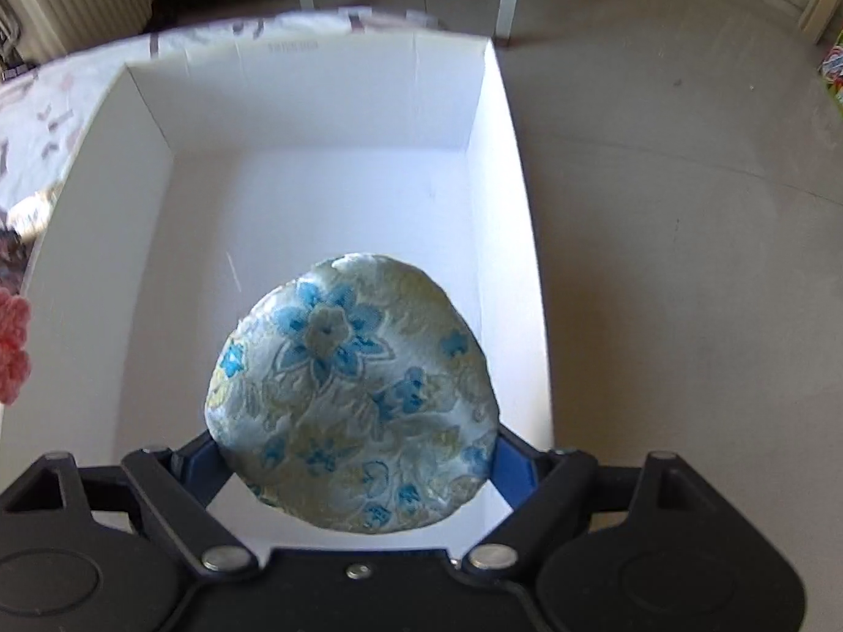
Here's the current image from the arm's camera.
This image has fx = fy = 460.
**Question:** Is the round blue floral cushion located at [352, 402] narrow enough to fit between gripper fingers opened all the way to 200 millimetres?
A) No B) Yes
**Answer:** B

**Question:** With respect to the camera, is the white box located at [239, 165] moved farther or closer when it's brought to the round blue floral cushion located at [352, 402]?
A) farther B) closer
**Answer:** B

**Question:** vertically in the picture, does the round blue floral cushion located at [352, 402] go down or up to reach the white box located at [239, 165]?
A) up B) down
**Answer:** A

